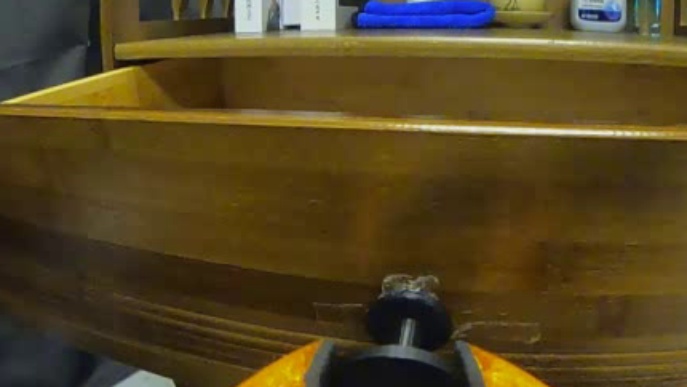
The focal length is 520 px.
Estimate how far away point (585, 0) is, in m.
0.526
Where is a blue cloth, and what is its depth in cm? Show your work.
Pixel: (440, 13)
Edges: (358, 13), (492, 13)
Size in the image = 492 - 358 = 134 px
True size ~ 13.0 cm
Distance from the camera = focal length * true size / size in the image = 520 * 13.0 / 134 = 50.4 cm
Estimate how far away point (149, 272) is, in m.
0.164
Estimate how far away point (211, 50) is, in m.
0.336
